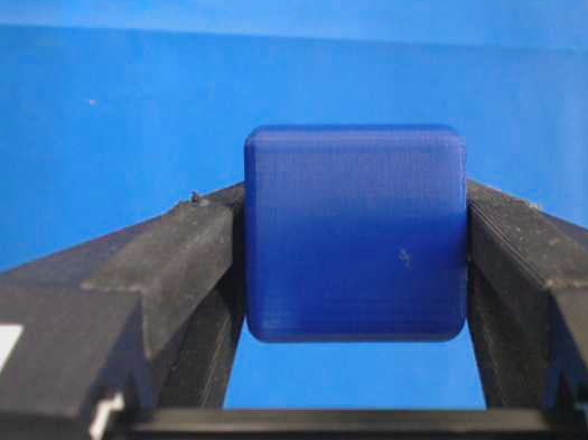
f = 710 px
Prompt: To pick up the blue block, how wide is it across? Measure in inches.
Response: 1.7 inches, roughly.

